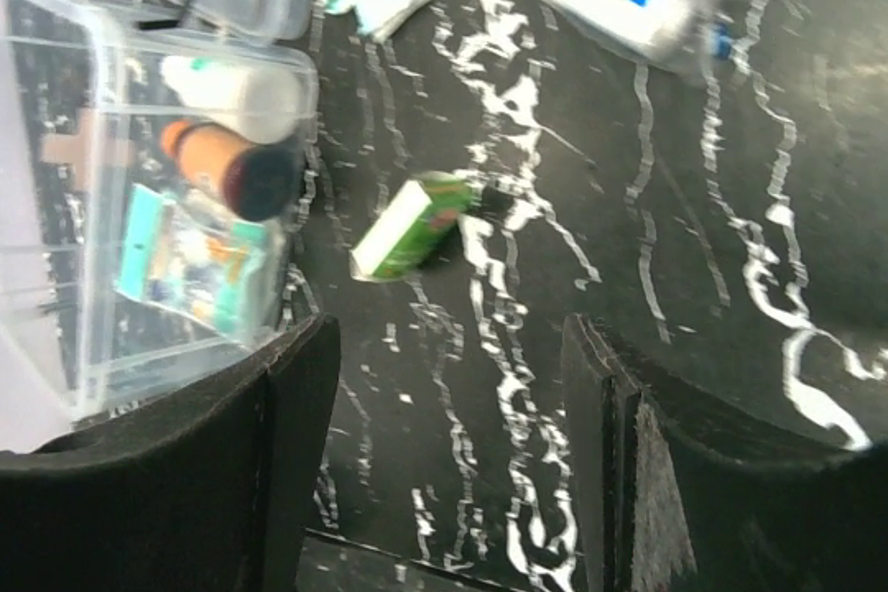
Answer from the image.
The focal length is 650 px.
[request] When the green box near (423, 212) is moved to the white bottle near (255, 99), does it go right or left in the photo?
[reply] left
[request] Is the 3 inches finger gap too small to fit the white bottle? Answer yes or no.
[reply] no
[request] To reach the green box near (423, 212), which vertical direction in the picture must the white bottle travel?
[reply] down
